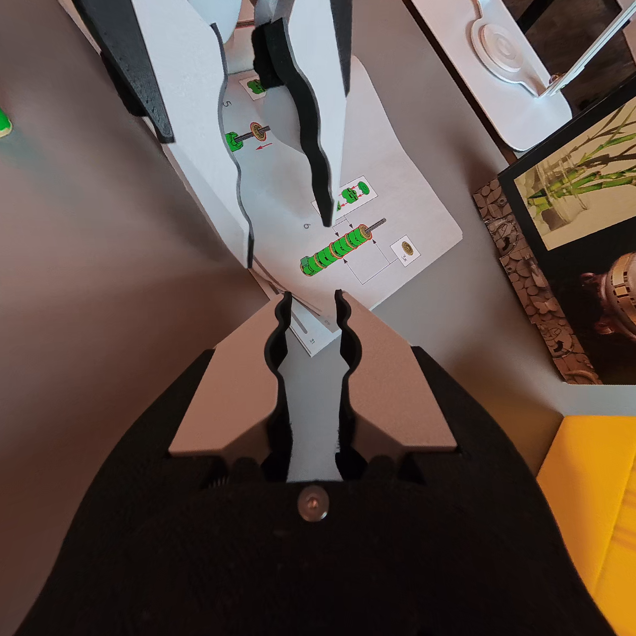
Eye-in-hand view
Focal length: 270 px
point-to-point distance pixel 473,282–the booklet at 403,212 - 85 millimeters
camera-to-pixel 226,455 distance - 63 millimeters
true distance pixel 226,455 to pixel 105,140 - 192 millimeters
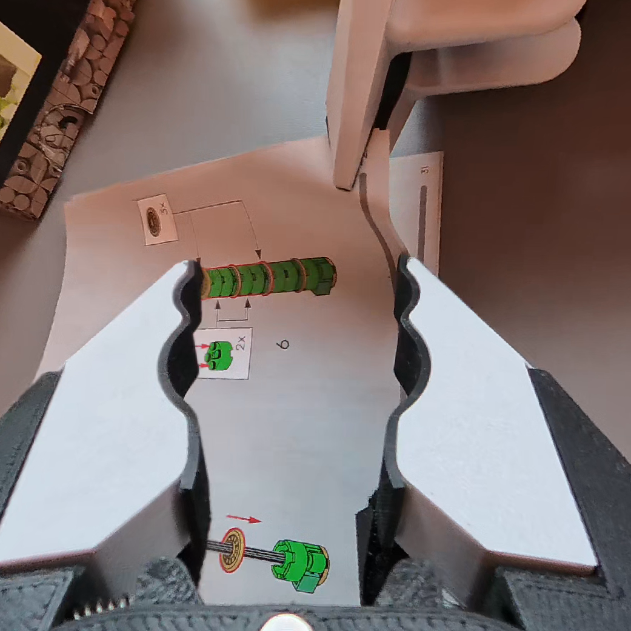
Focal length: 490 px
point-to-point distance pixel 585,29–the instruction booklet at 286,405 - 169 millimeters
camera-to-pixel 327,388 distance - 171 millimeters
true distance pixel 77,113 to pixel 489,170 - 218 millimeters
